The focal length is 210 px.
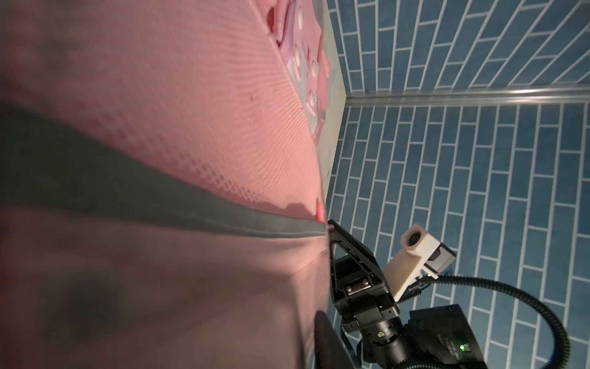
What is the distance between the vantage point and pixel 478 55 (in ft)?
1.582

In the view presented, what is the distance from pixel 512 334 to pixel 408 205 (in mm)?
362

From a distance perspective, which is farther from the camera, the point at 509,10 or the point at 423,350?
the point at 509,10

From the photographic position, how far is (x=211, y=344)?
0.224ft

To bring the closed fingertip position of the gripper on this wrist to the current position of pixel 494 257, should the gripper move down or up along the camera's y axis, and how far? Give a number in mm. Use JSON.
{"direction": "down", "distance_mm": 97}

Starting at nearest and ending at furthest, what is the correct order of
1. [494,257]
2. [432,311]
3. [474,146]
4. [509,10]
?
[432,311] < [509,10] < [494,257] < [474,146]

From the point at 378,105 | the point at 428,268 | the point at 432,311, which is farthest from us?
the point at 378,105

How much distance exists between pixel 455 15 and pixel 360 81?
10.46 inches

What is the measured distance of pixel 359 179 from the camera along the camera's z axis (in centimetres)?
69.0

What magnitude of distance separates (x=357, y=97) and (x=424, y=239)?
0.608 m

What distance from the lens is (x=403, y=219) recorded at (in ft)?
2.057

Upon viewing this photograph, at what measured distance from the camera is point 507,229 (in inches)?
20.87

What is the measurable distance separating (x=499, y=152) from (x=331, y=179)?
0.459 meters

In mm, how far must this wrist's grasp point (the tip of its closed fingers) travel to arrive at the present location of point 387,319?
182

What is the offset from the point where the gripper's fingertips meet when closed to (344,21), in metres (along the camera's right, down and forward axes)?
(0.129, -0.428, 0.381)

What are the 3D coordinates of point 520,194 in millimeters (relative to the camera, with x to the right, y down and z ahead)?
(599, -5, 530)

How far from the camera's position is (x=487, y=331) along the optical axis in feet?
1.688

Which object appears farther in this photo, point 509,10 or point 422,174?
point 422,174

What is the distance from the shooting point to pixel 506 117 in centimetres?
56.4

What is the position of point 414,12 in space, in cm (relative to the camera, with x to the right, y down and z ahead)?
(25.8, -35.4, 42.4)

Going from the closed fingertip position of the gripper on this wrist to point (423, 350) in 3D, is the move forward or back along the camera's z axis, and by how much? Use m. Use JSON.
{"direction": "forward", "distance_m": 0.137}

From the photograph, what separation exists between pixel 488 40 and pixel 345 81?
1.099 feet

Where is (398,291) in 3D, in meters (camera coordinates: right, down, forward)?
(0.122, 0.099, 0.230)

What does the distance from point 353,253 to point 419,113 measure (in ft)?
2.001

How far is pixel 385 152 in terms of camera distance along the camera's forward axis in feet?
2.197

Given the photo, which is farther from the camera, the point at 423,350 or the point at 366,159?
the point at 366,159

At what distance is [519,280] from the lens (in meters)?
0.506
